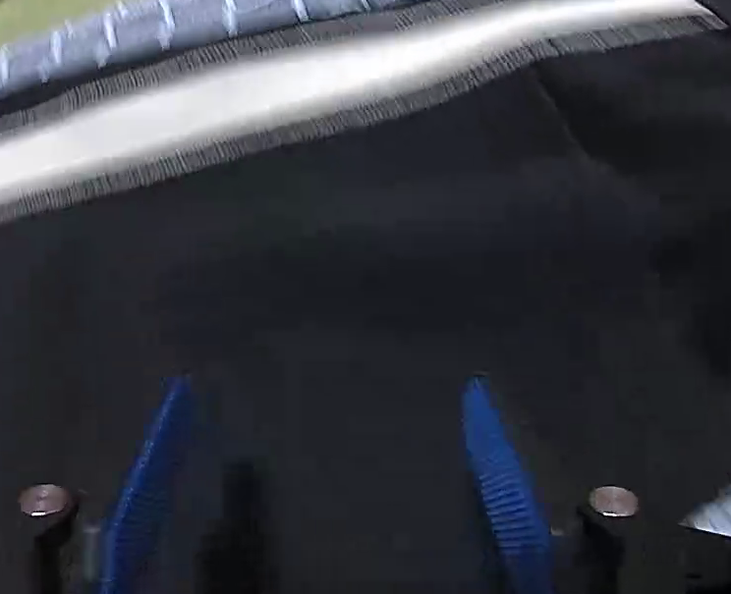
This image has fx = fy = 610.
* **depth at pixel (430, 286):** 19.5 centimeters
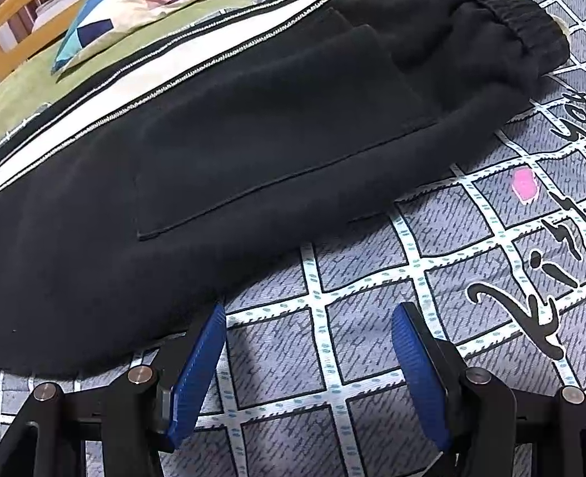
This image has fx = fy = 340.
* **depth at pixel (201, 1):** 48.0 centimeters
